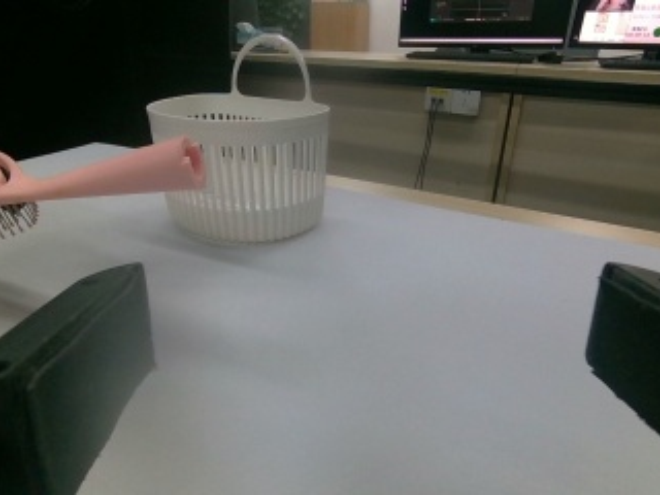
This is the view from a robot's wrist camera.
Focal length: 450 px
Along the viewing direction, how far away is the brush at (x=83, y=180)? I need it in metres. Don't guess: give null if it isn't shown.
0.238 metres
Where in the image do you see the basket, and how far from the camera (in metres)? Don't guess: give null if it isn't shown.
(x=238, y=168), 0.334 metres
